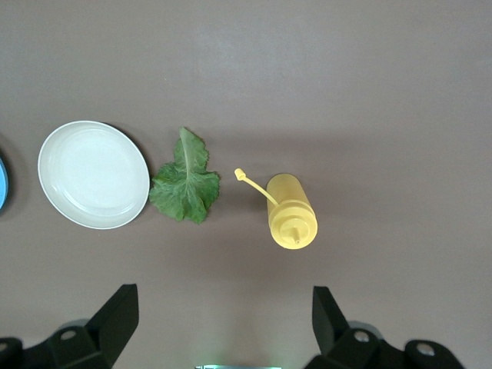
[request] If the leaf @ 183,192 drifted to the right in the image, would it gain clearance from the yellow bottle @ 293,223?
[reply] no
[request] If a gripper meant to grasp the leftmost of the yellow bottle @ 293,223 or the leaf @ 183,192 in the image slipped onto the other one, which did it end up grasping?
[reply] the yellow bottle
